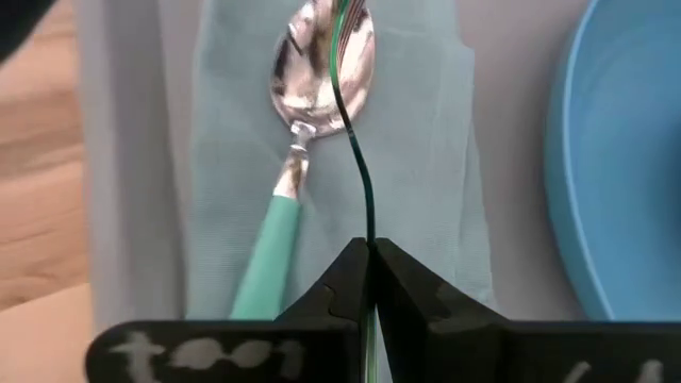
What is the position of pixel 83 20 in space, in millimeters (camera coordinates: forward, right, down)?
(115, -88, -59)

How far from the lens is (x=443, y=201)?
147mm

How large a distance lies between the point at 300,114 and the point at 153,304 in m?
0.086

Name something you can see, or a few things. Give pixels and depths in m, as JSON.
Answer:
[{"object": "teal-handled spoon", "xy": [318, 64], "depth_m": 0.140}, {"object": "light-teal napkin", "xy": [427, 192], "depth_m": 0.146}]

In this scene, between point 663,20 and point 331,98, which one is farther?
point 663,20

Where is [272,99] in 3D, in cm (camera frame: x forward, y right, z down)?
(13.5, -2.7, -3.8)

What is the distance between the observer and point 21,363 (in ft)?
0.375

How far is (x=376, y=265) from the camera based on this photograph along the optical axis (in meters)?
0.091

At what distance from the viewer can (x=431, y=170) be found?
148 millimetres

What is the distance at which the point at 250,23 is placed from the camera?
14.1 centimetres

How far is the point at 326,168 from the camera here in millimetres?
138

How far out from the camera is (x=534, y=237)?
156mm

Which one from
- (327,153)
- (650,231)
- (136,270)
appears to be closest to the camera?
(136,270)

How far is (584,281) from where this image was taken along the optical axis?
12.3cm

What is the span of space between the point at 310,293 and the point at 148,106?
10.1 centimetres

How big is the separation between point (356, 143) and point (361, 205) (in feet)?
0.084

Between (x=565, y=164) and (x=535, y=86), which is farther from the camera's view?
(x=535, y=86)

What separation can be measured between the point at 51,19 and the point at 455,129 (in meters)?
0.171
